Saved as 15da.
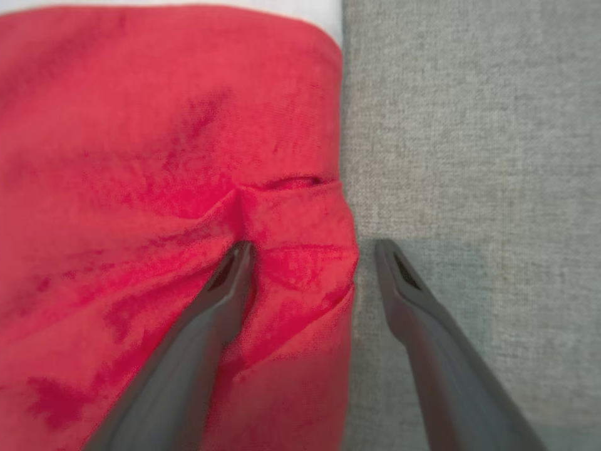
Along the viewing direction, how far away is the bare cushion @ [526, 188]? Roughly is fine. 9 cm.
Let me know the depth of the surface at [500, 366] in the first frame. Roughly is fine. 9 cm.
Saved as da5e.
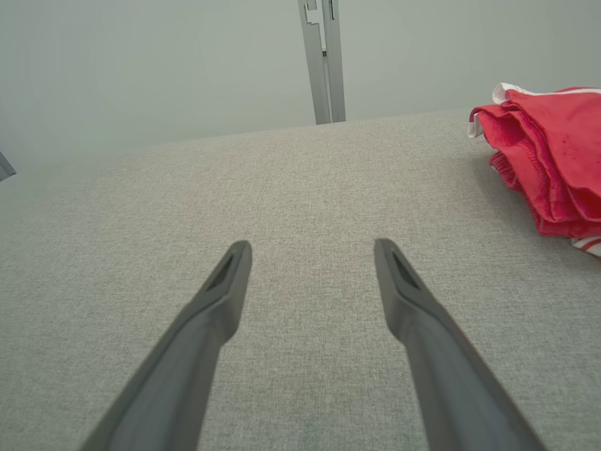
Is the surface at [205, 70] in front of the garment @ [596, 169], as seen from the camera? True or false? False.
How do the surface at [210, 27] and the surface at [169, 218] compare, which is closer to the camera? The surface at [169, 218].
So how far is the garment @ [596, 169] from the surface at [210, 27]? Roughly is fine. 72 cm.
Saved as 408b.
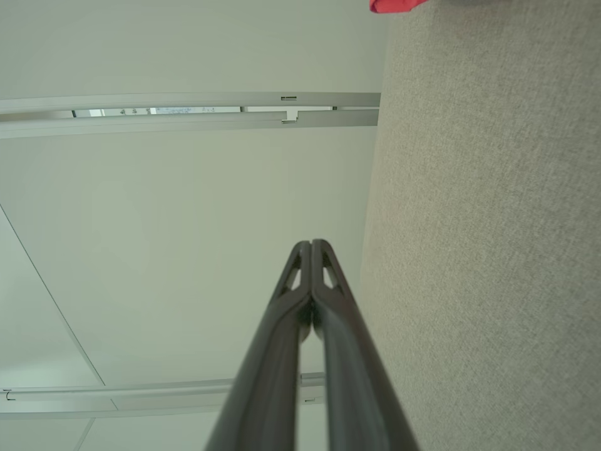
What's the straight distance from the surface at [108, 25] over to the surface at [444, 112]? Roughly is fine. 70 cm.
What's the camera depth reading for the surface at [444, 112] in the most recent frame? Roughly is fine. 24 cm.
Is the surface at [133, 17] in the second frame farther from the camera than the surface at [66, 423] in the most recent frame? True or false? False.
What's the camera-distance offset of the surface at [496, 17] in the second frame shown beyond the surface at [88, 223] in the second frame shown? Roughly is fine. 26 cm.
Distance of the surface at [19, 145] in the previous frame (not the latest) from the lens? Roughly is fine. 89 cm.
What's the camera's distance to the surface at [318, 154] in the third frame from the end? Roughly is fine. 10 cm.
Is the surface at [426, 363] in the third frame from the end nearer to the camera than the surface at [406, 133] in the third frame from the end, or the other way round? The surface at [426, 363] in the third frame from the end.
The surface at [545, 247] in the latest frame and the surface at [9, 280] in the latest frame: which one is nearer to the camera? The surface at [545, 247] in the latest frame.
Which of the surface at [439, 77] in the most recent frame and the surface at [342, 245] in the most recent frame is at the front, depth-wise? The surface at [439, 77] in the most recent frame.
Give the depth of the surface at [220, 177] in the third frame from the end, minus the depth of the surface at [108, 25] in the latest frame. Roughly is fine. -51 cm.
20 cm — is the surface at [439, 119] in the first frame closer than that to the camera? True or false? True.
